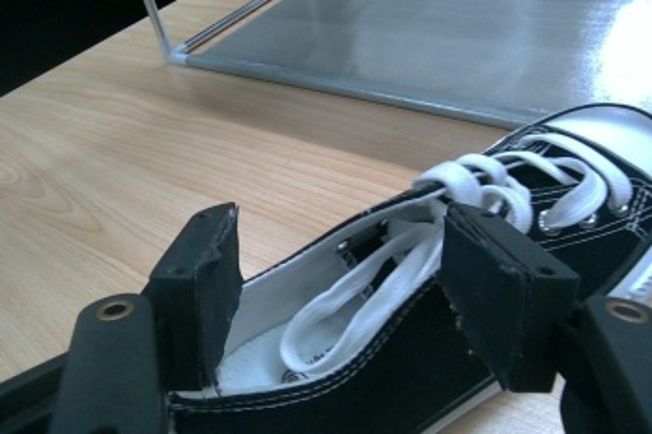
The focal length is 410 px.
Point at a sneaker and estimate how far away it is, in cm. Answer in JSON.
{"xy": [552, 176], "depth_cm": 16.1}
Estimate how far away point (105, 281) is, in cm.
23.6
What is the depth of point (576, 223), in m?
0.153
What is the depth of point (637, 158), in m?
0.174
